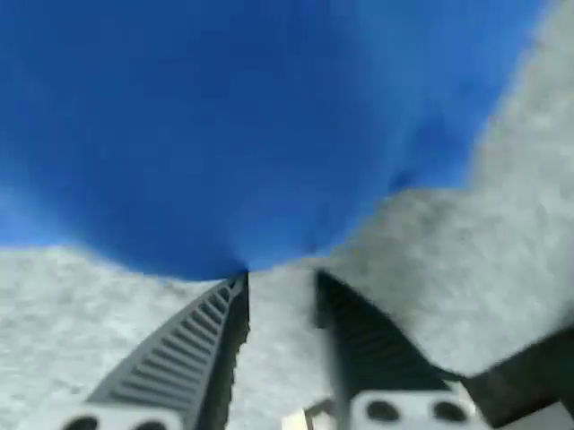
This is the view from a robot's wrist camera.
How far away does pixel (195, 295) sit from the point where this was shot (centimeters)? 18.8 cm
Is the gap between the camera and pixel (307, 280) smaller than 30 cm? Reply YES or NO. YES
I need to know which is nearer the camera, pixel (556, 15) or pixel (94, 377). pixel (556, 15)
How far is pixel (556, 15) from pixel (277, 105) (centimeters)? 9.8 cm
